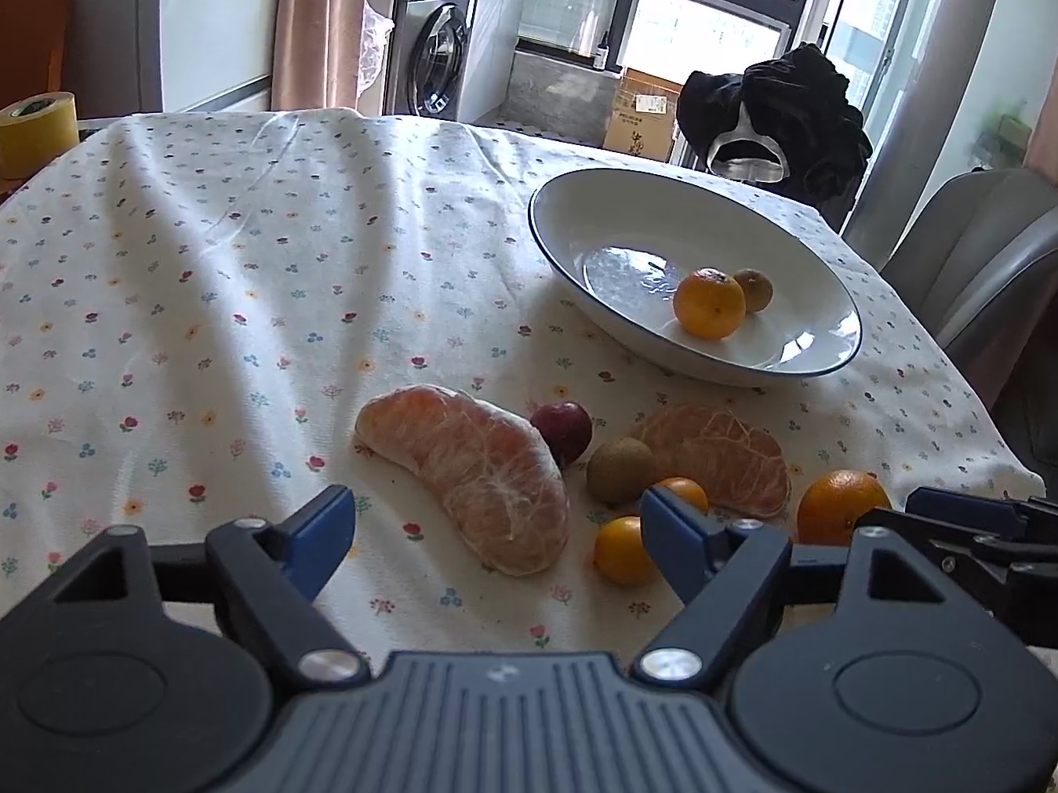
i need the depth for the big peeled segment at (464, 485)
0.20 m
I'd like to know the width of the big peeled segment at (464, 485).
0.04 m
